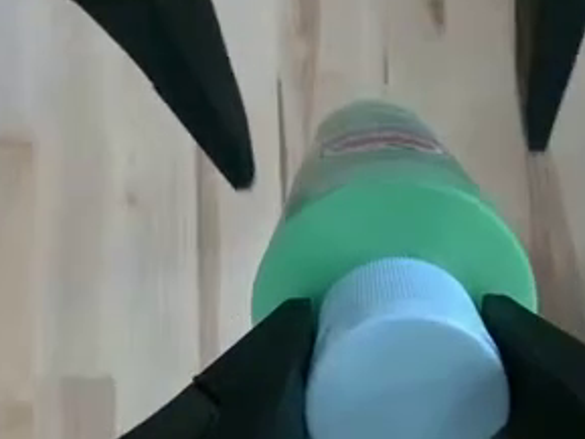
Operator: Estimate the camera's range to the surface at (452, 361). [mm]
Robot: Roughly 85 millimeters
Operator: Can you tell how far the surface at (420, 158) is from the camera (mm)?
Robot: Roughly 126 millimeters
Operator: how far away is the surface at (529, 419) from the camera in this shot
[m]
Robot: Roughly 0.083 meters
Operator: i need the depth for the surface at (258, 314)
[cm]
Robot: Roughly 11.6 centimeters
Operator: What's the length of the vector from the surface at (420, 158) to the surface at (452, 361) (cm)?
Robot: Roughly 5.1 centimeters
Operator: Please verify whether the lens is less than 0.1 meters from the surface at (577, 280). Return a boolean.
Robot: False
